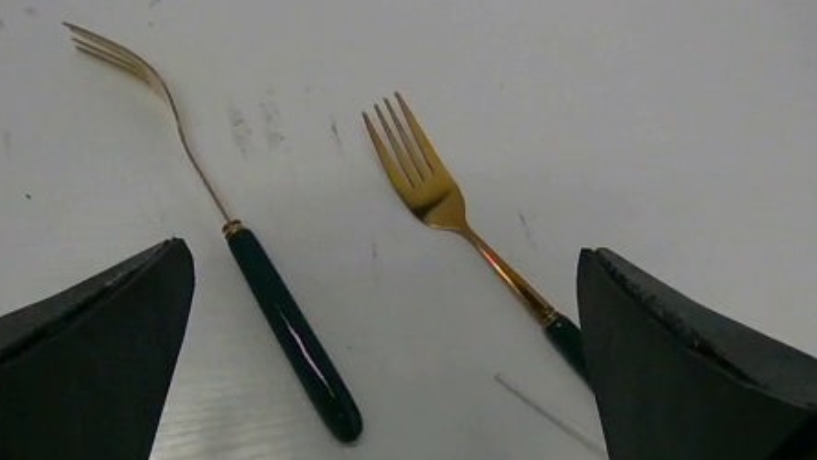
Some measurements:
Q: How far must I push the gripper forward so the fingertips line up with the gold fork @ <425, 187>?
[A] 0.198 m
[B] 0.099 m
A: [B]
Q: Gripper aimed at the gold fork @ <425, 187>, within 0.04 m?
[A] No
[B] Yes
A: [A]
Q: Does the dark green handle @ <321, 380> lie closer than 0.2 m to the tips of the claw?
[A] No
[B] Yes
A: [B]
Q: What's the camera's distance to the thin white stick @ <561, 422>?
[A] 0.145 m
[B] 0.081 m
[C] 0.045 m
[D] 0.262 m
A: [D]
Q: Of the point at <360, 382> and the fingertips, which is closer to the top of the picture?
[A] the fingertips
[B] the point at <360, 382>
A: [A]
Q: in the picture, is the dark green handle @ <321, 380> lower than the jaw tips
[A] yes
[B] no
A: [A]
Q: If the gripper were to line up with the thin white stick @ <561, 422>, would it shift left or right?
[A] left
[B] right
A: [B]
